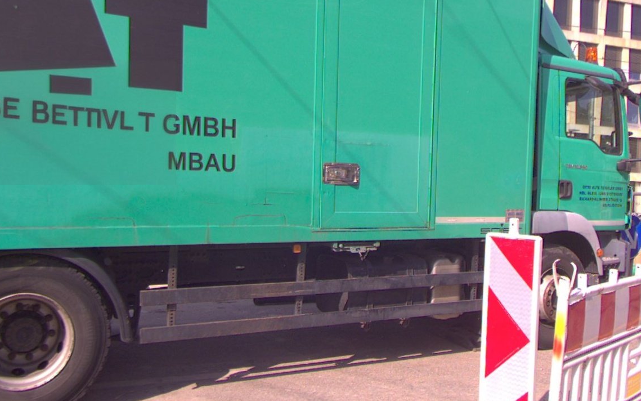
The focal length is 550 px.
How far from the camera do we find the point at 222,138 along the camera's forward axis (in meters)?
3.86

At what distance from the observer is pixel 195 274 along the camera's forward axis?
4.44 m

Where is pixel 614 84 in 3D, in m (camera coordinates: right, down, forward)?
(3.20, -1.21, 6.11)

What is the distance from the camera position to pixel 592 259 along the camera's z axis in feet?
18.6

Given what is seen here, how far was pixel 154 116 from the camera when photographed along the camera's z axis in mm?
3633

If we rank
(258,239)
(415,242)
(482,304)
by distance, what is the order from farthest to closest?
(415,242), (258,239), (482,304)

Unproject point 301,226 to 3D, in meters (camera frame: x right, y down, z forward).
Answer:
(-0.14, 0.19, 4.15)

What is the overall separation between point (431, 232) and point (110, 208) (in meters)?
2.66

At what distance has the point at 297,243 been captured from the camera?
13.6 ft

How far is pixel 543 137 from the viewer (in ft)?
17.9

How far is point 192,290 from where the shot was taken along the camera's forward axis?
4.54m

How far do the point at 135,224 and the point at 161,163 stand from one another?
16.8 inches

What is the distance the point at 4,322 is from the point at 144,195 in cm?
121

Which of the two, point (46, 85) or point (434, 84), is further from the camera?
point (434, 84)

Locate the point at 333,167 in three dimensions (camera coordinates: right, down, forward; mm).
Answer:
(98, -241, 4256)

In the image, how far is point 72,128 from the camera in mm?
3393

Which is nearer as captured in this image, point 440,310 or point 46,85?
point 440,310

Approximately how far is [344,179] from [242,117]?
0.93m

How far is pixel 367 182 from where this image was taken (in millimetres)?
4417

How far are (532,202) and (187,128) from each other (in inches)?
137

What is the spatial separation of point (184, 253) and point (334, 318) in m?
1.35

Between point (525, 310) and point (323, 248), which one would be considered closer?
point (525, 310)

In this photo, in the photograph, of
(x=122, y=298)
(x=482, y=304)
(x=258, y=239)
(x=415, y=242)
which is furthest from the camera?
(x=415, y=242)
